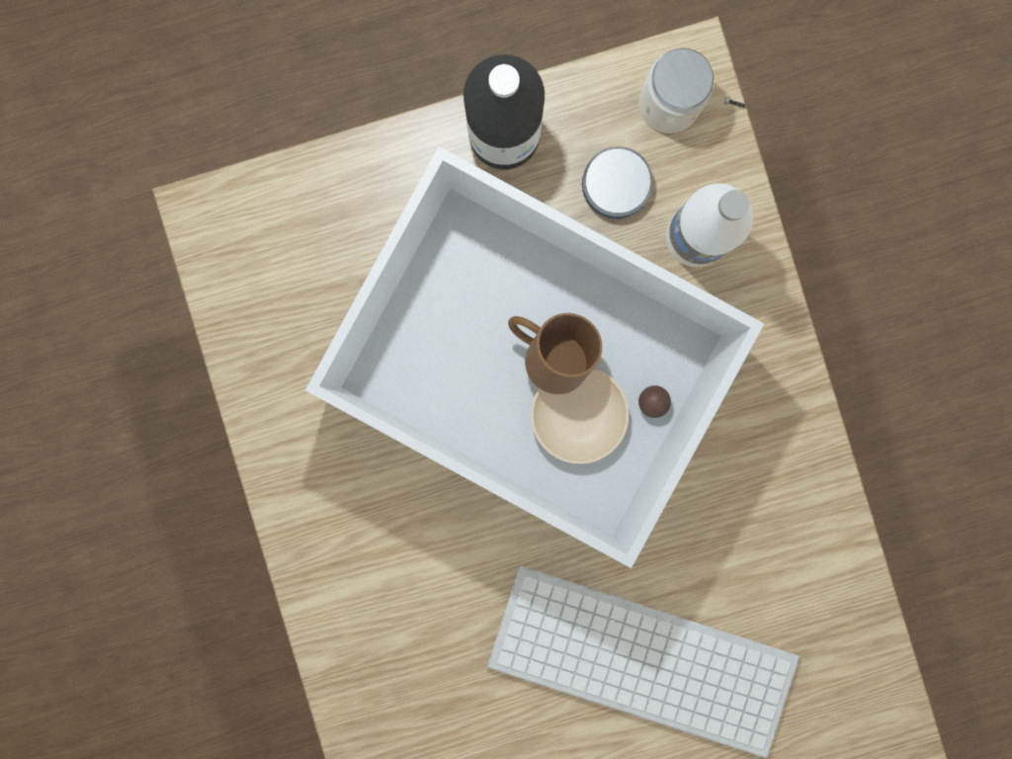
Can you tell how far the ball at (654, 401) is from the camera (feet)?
Approximately 5.8 feet
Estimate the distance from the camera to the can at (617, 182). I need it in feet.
Approximately 5.8 feet
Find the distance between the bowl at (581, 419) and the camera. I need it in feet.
Approximately 5.9 feet
